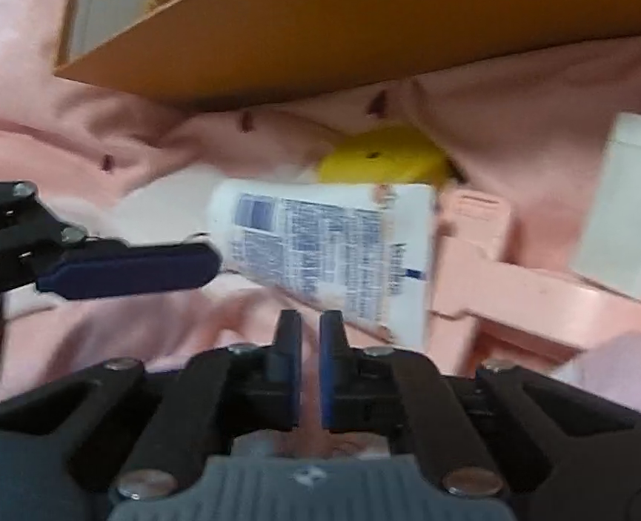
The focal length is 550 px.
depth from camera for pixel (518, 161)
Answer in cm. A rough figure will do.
roughly 20 cm

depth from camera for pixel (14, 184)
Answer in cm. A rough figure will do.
roughly 17 cm

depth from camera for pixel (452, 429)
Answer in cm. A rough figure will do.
roughly 7 cm

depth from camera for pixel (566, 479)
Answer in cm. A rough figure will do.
roughly 6 cm

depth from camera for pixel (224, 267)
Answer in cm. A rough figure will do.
roughly 24 cm

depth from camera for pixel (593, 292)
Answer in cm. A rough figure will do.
roughly 15 cm

